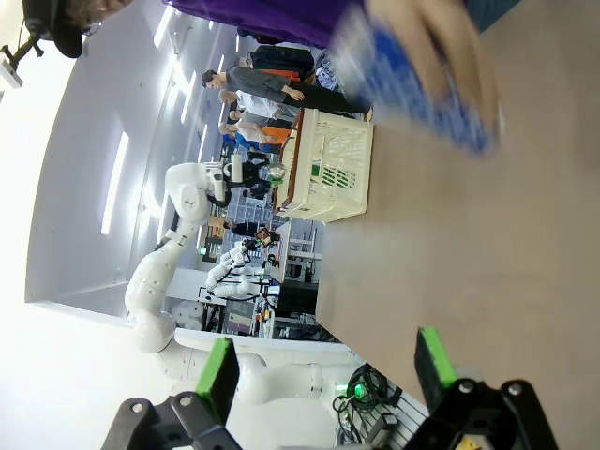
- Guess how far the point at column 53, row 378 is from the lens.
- 173.0 cm
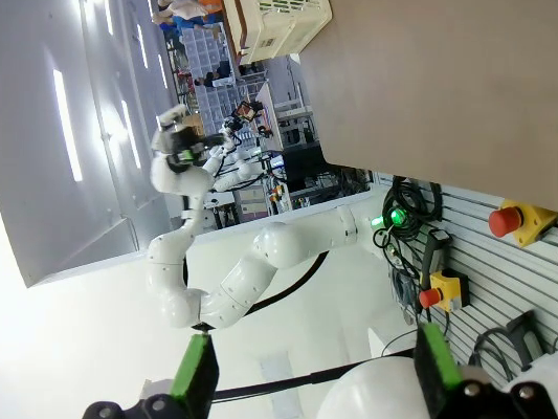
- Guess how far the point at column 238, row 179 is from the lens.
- 344.8 cm
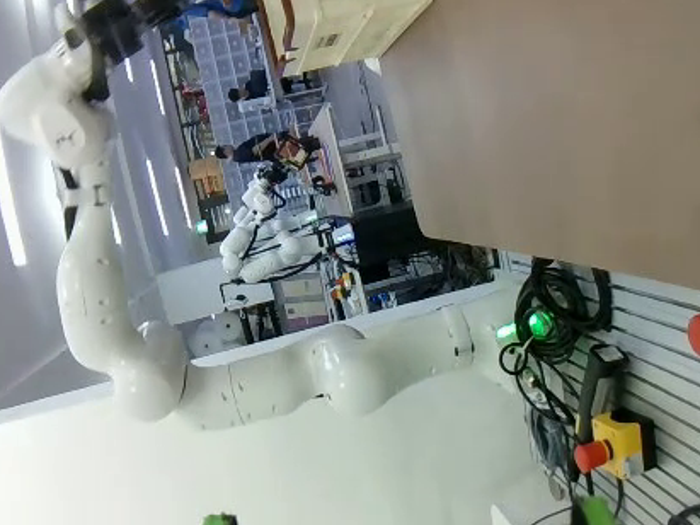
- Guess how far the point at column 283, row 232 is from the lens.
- 353.8 cm
